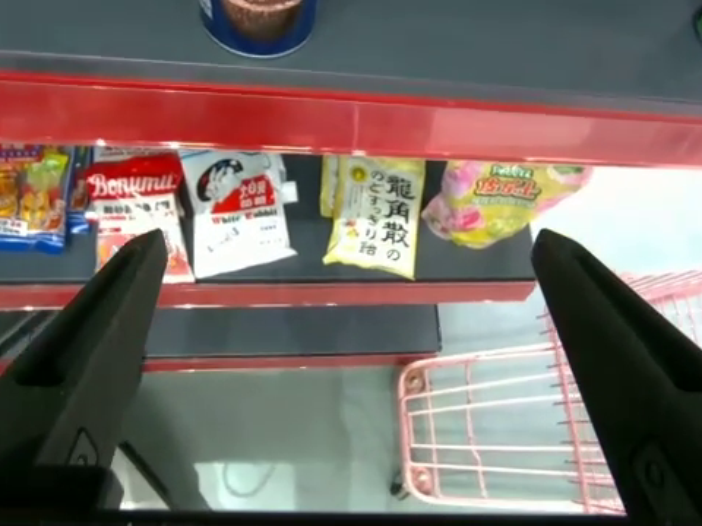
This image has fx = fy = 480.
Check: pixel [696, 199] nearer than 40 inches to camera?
nope
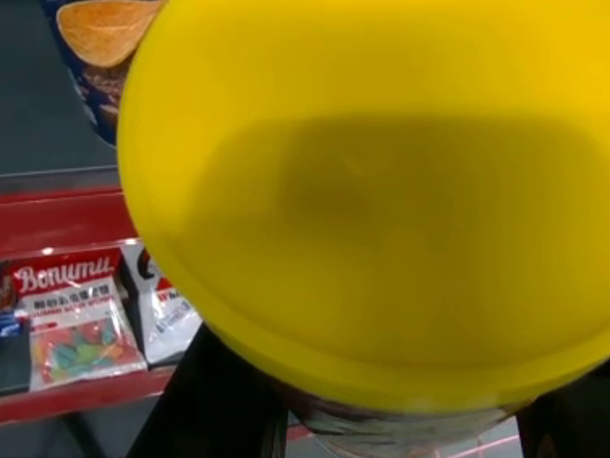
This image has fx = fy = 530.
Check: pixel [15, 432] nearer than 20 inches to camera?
nope
